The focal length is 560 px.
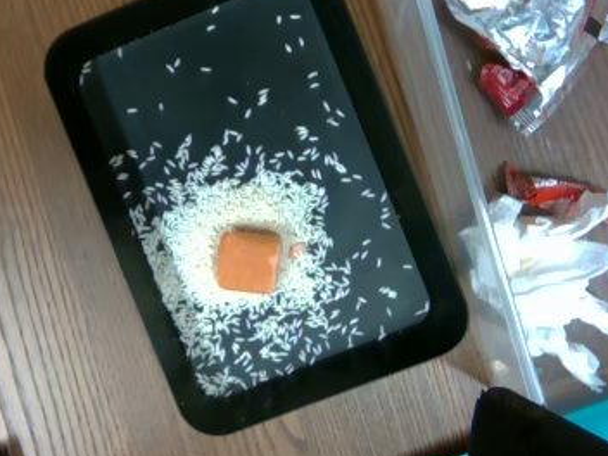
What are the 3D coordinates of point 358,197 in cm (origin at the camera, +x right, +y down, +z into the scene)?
(3.4, -2.0, 38.4)

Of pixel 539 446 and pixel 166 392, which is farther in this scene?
pixel 166 392

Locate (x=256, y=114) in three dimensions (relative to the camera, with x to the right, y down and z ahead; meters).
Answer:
(-0.033, -0.076, 0.374)

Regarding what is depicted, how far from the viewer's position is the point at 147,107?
0.367 m

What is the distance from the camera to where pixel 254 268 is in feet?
1.169

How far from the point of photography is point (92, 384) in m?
0.378

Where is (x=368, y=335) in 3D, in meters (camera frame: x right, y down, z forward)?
(0.041, 0.072, 0.392)

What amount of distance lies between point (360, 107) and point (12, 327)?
28.3cm

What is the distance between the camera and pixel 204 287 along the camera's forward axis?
378mm

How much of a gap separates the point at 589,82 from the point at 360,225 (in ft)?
0.572

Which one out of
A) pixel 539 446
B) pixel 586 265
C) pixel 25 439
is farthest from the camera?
pixel 25 439

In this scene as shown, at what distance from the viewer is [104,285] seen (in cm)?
37.5

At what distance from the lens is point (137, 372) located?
1.249 feet

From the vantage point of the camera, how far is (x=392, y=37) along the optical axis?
38.1cm

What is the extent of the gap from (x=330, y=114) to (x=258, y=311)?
140 mm

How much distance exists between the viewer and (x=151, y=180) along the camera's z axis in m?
0.370

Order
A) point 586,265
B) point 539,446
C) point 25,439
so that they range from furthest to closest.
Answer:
point 25,439, point 586,265, point 539,446

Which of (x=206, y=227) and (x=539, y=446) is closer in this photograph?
(x=539, y=446)

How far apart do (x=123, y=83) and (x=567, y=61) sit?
0.280 metres

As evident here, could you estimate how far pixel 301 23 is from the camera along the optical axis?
37.3 cm

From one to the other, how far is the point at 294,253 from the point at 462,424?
162mm

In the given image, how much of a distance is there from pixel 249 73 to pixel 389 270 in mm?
161
